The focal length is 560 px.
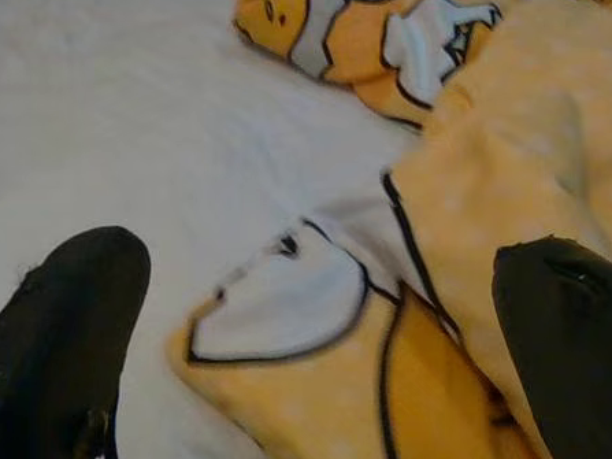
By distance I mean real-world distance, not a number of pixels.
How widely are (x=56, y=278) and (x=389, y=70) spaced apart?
0.453 m

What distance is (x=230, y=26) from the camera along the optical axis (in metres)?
0.684

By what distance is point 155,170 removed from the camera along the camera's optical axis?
0.476 meters

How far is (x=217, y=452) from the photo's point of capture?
297 mm

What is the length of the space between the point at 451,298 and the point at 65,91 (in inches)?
20.38

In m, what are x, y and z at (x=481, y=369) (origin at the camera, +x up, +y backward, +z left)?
(-0.065, -0.267, -0.081)

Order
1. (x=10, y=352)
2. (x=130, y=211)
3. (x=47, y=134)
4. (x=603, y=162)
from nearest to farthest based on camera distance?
(x=10, y=352) < (x=603, y=162) < (x=130, y=211) < (x=47, y=134)

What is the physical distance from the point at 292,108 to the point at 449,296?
0.301 metres

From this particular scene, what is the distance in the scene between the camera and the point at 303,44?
55.1 cm

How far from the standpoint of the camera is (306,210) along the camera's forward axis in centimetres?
41.5

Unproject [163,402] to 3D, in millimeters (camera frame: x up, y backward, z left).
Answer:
(-98, -314, 81)

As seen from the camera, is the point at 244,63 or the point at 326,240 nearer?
the point at 326,240

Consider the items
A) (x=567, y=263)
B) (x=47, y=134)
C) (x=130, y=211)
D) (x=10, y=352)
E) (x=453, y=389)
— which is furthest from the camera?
(x=47, y=134)

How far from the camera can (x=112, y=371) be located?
0.086m

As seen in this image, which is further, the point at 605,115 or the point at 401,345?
the point at 605,115

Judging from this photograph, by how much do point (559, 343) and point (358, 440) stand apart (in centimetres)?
20.7

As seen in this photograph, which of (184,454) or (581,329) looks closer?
(581,329)

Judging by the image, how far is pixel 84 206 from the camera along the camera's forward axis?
451 mm

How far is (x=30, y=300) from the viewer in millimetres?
73

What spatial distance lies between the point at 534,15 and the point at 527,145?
210 mm

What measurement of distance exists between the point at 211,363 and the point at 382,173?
15.5 cm

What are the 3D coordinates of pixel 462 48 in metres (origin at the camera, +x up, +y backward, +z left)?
(0.148, -0.461, -0.127)

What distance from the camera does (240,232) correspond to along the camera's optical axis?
0.405 m
